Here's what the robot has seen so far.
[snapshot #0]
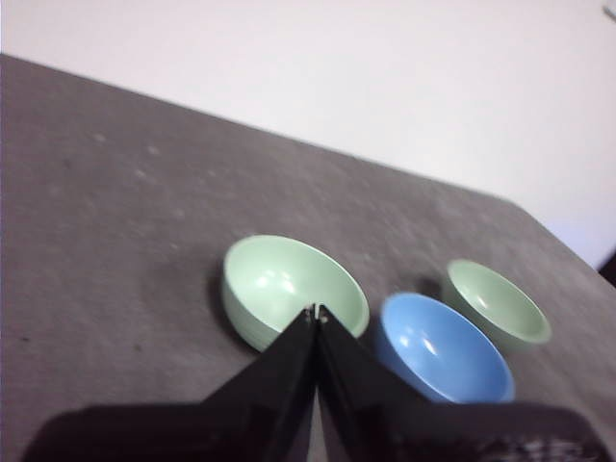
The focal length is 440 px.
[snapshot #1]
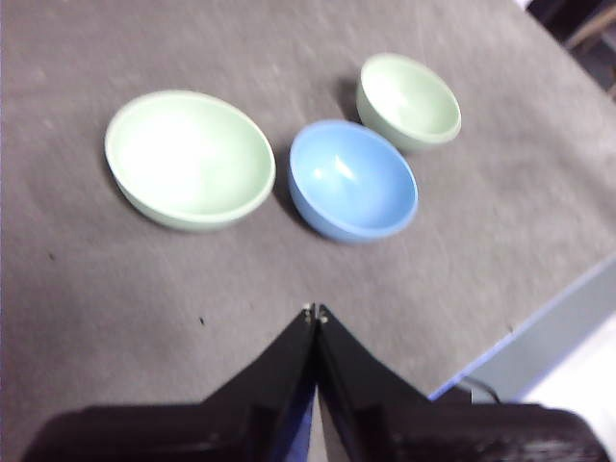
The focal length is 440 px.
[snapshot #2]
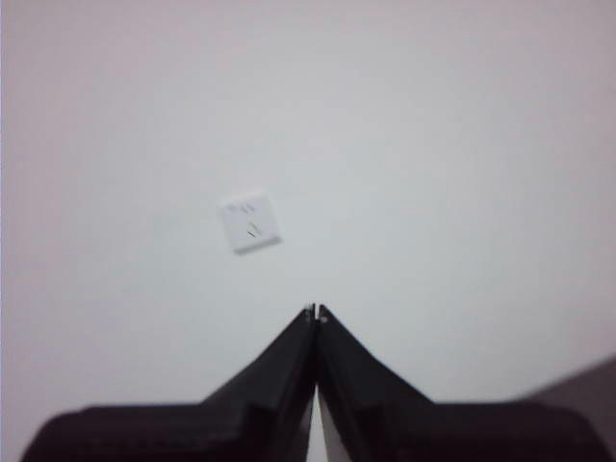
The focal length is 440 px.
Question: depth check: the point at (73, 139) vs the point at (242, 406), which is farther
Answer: The point at (73, 139).

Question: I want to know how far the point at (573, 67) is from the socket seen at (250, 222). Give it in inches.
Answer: Approximately 27.8 in.

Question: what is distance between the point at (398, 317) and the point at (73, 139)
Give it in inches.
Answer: Approximately 25.8 in.

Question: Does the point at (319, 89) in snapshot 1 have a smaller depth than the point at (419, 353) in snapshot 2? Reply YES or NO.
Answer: YES.

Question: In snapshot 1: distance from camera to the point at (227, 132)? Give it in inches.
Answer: Approximately 16.6 in.

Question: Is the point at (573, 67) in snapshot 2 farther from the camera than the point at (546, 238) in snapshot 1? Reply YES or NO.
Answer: YES.

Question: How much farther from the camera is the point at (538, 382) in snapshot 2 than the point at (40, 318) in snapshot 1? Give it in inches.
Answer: 23.7 in.

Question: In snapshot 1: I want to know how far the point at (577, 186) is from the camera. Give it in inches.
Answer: Approximately 26.2 in.

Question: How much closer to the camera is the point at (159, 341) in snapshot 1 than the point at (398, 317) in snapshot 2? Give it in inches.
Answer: 19.8 in.

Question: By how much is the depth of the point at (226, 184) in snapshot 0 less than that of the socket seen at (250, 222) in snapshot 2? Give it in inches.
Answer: 6.6 in.

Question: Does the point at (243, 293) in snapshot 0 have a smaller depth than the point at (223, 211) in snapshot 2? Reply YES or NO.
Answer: YES.

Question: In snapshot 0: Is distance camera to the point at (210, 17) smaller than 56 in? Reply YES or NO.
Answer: YES.

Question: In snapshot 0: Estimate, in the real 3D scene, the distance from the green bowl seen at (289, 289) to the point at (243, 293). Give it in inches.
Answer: Approximately 2.1 in.

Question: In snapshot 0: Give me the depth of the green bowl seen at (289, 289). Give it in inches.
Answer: Approximately 17.5 in.

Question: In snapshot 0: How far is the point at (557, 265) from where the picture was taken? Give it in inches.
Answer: Approximately 36.6 in.

